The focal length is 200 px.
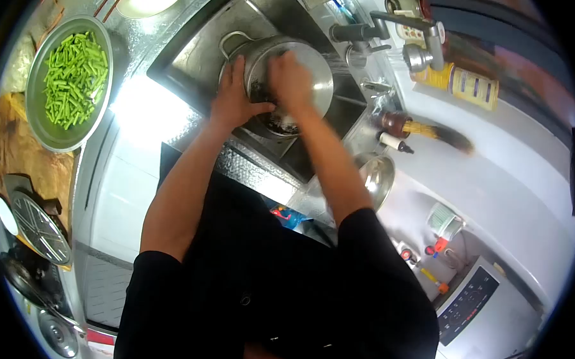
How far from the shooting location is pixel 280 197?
0.605 meters

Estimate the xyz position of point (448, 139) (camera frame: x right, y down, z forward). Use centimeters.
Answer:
(57.9, -13.8, 51.7)

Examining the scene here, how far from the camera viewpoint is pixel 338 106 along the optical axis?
0.911 m

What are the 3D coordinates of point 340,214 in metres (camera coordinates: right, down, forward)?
(0.097, 0.066, 0.350)

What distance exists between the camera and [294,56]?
1.146 ft

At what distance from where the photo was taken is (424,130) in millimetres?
579

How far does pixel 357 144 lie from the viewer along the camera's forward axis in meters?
0.685

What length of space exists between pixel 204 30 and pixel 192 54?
0.079m

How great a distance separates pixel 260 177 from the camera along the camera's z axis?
0.530 meters

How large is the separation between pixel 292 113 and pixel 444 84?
1.616 feet

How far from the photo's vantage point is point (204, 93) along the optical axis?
19.86 inches

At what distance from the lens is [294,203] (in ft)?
2.148

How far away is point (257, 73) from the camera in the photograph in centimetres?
37.6

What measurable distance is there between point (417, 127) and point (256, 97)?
58.0 cm

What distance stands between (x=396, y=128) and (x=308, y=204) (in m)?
0.438

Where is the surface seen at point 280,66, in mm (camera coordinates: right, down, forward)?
(-13, -231, 353)
